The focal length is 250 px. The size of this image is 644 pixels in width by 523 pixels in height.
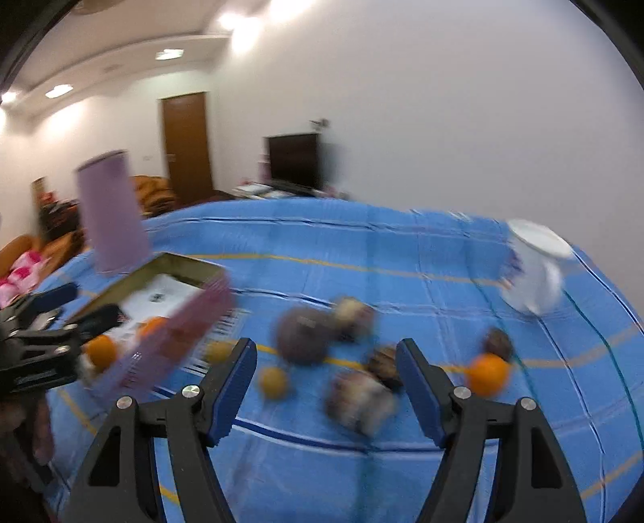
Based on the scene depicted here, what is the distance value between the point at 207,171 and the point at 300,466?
4601mm

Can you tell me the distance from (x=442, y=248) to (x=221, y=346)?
31.5cm

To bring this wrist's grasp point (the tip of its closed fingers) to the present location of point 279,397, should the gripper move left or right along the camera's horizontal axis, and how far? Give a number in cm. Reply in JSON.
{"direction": "left", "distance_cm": 3.5}

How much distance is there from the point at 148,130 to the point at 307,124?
10.194 ft

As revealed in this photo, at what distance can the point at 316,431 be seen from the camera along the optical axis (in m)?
0.149

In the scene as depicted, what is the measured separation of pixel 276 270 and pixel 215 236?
15.1 cm

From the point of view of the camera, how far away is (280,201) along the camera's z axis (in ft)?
1.364

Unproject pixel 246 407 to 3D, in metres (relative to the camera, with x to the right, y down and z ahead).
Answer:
(-0.060, 0.100, 0.164)

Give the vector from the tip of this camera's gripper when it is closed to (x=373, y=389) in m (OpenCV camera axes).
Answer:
(0.029, 0.035, 0.014)

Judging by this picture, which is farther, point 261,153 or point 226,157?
point 226,157

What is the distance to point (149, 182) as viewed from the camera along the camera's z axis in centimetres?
282.4

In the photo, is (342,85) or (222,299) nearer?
(222,299)

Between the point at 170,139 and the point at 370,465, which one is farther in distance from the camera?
the point at 170,139

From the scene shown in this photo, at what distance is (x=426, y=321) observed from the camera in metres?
0.241

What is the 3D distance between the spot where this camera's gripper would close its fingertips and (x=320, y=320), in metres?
0.063

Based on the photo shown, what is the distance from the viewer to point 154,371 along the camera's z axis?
0.169 meters

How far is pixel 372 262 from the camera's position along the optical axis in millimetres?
343

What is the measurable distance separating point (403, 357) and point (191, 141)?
179.94 inches

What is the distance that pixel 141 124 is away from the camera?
2.564 meters

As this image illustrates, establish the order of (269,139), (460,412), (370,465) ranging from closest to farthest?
(460,412) < (370,465) < (269,139)

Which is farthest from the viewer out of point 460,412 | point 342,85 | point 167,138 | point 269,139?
point 167,138

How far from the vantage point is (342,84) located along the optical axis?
1.319 metres

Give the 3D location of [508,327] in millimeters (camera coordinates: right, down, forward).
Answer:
(207, 57, 219)

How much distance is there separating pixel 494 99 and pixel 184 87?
4.436m

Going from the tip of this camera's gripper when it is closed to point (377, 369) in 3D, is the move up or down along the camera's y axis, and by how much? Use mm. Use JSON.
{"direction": "down", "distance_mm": 30}

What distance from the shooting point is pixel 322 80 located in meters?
1.417

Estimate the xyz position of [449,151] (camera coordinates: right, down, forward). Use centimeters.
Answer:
(63.8, -64.9, 103.4)
